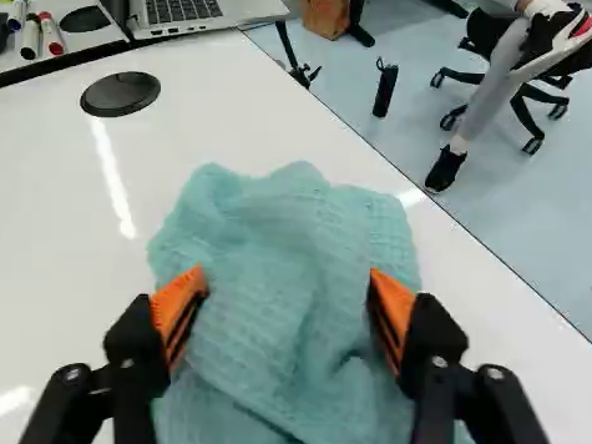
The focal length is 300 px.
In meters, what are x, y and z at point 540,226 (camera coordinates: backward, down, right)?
(-1.238, 0.017, 0.982)

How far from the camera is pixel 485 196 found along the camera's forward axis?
1.319 metres

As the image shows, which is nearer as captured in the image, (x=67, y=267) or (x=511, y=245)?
(x=67, y=267)

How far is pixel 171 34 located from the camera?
1.308 feet

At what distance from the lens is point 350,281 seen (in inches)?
6.14

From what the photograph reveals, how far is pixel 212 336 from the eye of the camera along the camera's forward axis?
151 mm

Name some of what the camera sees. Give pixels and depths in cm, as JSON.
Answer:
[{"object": "towel", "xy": [291, 275], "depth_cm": 16.5}]

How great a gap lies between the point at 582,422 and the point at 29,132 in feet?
1.660

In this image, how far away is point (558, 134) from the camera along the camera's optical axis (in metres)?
1.574

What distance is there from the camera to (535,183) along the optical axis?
1.370m

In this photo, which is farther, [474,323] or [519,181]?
[519,181]

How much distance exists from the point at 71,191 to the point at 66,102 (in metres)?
0.146

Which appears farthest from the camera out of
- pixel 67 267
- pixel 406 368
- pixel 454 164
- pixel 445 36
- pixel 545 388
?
pixel 445 36

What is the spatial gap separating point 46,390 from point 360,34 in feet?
7.770

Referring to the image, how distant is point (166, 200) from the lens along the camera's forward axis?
0.252 meters

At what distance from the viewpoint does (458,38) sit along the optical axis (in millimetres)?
2133

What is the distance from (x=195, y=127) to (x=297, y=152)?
4.45 inches

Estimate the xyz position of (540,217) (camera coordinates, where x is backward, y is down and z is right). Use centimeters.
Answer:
(-126.3, -1.9, 100.2)
